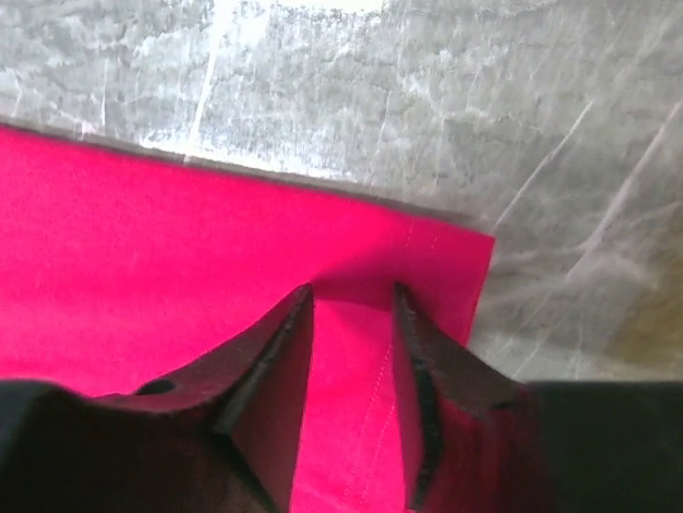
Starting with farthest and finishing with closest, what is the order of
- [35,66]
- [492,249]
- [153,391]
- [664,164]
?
[35,66]
[492,249]
[664,164]
[153,391]

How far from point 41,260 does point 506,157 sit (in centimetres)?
16.8

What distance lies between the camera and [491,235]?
0.451 feet

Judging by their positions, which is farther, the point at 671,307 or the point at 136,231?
the point at 136,231

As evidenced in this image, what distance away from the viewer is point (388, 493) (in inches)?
7.31

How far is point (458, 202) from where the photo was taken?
136 mm

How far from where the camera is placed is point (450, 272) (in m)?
0.145

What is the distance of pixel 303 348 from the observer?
0.126 meters

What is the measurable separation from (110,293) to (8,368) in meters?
0.070

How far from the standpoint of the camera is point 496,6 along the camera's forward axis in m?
0.112

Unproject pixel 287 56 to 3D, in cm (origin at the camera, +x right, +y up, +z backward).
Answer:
(-1.5, 5.4, -13.4)

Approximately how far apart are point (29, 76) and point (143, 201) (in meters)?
0.054

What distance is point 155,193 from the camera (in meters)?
0.165

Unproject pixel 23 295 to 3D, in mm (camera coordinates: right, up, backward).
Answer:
(-121, -15, -196)

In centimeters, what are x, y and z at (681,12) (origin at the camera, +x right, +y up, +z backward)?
(7.4, 5.3, -10.1)

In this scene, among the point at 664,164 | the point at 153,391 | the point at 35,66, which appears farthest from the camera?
the point at 35,66

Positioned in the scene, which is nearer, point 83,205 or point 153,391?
point 153,391

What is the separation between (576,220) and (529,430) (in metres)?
0.110

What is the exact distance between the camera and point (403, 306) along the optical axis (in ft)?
0.413

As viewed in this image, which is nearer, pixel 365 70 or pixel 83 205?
pixel 365 70

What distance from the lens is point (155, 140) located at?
159 mm

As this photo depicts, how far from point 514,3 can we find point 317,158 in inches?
2.57

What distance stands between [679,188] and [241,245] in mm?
125
